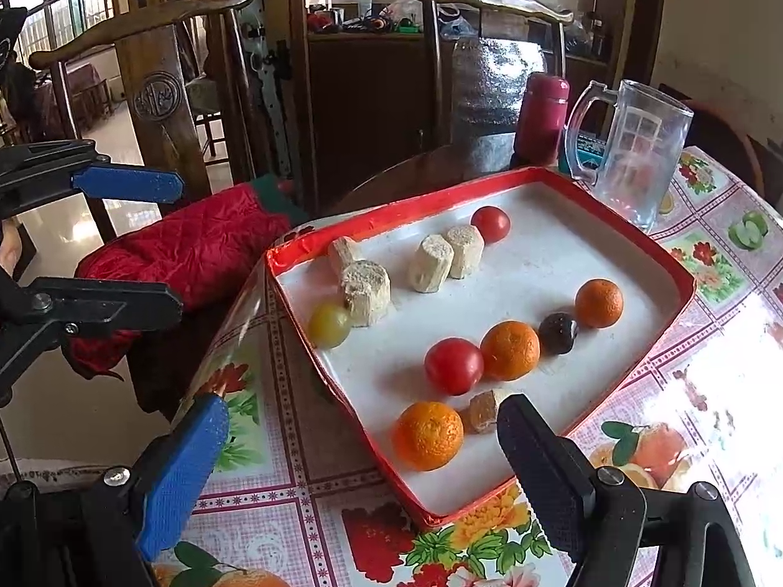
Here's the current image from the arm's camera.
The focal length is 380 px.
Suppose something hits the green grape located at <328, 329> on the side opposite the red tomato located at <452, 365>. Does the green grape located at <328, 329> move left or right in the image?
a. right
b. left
a

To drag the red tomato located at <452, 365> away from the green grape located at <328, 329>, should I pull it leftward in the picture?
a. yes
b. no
b

